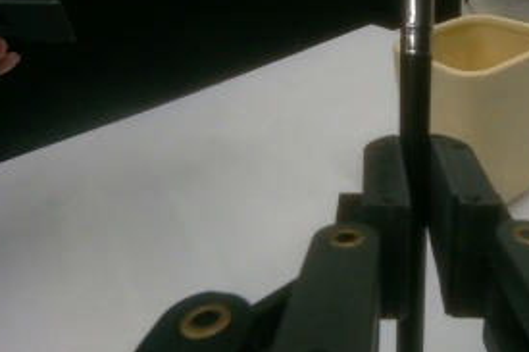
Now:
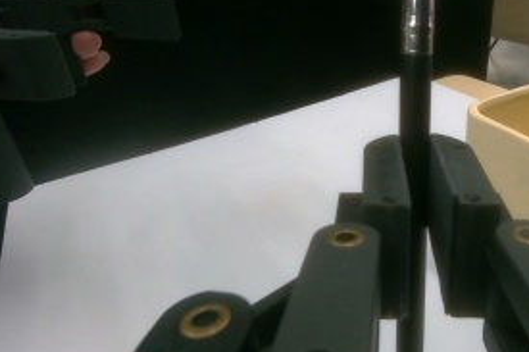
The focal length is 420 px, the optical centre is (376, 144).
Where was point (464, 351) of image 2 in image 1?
hidden
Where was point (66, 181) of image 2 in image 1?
[34, 154]
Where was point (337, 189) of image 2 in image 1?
[294, 138]
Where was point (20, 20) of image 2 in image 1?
out of view
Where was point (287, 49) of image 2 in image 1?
[248, 9]
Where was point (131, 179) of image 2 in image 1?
[97, 147]
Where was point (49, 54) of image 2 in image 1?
moved
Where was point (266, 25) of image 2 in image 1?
out of view
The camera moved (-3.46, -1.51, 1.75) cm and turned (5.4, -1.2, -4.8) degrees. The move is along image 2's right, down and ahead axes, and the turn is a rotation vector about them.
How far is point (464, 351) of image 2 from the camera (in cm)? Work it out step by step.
Match in image 1: hidden, so can't triangulate
Estimated depth ≈ 23.0 cm
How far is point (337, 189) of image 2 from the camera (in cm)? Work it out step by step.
Match in image 1: (294, 138)
Lens distortion: small
Without the rotation = (294, 138) rotated by (-5.4, 1.2, 4.8) degrees = (302, 171)
Parallax in x = 302 − 337 = -35 px
Pixels from centre = 302 − 376 = -74 px
Depth = (focal length × move right − pixels from centre × move ahead) / parallax = (420 × (-3.46) − (-74) × 1.75) / (-35) = (-1453.2 − (-129.5)) / (-35) = -1323.7 / (-35) = 37.8 cm
